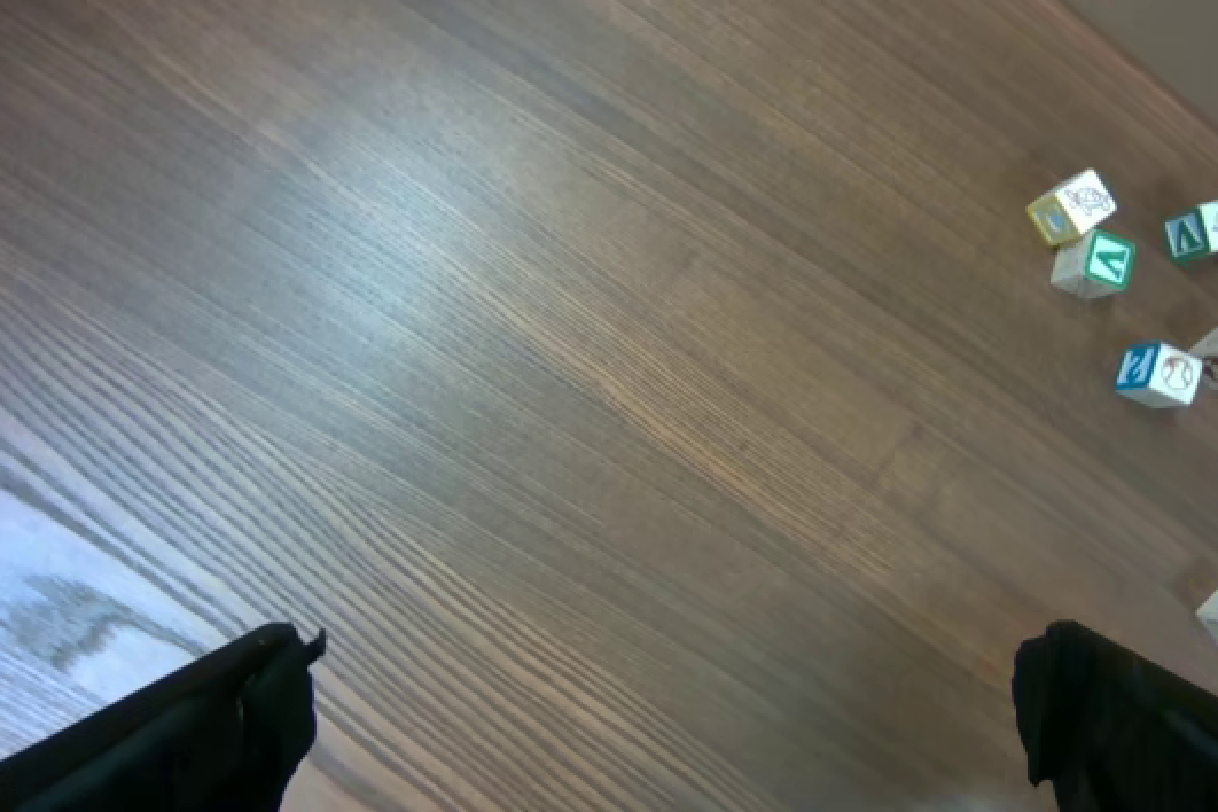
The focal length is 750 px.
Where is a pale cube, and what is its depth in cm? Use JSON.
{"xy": [1157, 379], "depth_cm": 44.2}
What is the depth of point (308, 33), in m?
0.412
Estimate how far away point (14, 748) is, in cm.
36.7
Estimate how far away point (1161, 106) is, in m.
0.494
